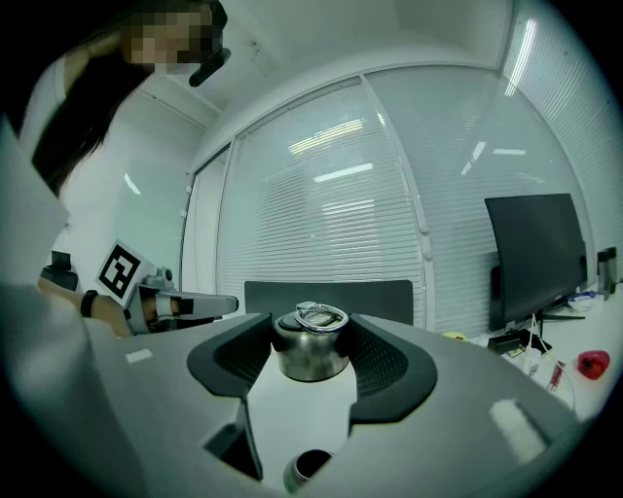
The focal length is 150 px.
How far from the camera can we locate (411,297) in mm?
419

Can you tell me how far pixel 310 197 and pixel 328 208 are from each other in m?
0.119

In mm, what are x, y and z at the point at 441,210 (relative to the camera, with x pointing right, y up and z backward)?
(485, 125, -439)

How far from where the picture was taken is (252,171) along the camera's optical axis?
95.1 cm

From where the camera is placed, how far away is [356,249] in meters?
0.569

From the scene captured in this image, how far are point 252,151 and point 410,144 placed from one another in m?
1.090

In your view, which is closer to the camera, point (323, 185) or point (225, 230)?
point (323, 185)

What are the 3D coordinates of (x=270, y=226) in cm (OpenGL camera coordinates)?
(-23.2, 9.8, -78.3)

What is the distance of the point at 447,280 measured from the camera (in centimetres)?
40.2

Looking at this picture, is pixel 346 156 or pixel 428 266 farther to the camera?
pixel 346 156

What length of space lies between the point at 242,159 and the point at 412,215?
125.8cm

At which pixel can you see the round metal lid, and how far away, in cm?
(311, 347), 9.1 cm

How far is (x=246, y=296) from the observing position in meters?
0.734

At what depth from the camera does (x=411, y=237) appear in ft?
1.587

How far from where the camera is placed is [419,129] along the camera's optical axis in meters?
0.495

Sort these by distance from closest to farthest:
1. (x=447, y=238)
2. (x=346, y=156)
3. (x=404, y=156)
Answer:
(x=447, y=238)
(x=404, y=156)
(x=346, y=156)

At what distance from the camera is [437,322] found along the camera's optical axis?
1.271ft

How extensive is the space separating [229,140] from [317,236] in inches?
56.91
